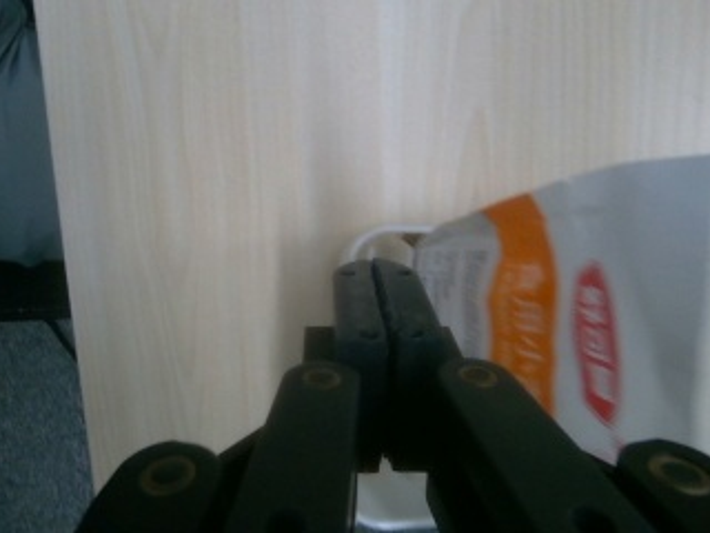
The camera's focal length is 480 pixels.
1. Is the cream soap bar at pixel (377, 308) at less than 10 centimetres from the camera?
I'd need a view that shows the cream soap bar, and this one doesn't.
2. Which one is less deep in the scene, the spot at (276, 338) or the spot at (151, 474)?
The spot at (151, 474) is closer to the camera.
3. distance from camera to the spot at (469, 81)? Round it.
It's 31 centimetres away.
